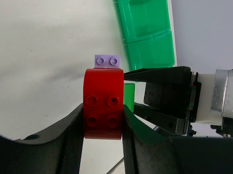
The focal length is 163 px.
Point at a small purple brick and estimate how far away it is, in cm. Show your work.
Position in the image: (107, 61)
Opposite edges: (95, 61), (120, 62)
Size in the image = √((120 - 95)² + (62 - 61)²) = 25 px
True size ≈ 3.1 cm
Distance from the camera = focal length × true size / size in the image = 163 × 3.1 / 25 = 20.2 cm
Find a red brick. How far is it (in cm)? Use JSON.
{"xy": [103, 102], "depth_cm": 12.8}
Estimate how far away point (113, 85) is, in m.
0.129
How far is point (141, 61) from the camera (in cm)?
48.2
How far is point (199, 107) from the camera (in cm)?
19.5
